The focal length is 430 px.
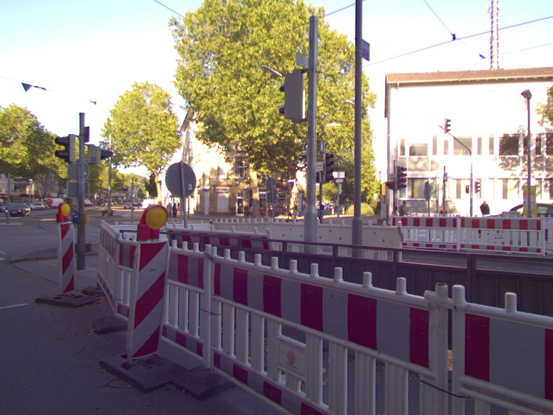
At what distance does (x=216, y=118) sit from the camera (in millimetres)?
36350

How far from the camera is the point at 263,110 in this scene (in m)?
35.6

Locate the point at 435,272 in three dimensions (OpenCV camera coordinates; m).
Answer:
(3.58, 1.41, 9.44)

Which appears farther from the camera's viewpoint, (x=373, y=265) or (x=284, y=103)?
(x=373, y=265)

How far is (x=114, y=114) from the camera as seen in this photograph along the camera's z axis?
61318mm

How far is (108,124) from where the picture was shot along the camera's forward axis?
6459 cm

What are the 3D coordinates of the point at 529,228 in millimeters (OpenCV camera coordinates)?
(6468, 527, 10606)

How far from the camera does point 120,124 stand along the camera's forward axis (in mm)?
59688

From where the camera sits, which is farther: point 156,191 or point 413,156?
point 156,191

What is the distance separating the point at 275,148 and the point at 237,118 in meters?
7.91

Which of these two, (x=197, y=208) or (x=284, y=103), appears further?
(x=197, y=208)

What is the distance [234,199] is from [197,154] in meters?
10.4

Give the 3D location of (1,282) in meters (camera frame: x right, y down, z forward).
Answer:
(-5.09, 1.34, 8.19)

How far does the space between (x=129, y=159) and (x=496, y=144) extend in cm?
5215

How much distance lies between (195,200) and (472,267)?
54564 mm

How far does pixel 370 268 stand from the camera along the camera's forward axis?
392 inches

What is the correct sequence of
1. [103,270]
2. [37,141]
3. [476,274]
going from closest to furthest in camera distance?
[476,274]
[103,270]
[37,141]

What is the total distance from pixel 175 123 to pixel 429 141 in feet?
122

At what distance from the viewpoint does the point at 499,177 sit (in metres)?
35.6

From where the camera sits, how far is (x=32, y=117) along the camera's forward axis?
75382 mm

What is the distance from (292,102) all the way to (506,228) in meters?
8.56

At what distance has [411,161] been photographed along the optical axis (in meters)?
37.3

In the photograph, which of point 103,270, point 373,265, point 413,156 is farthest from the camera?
point 413,156
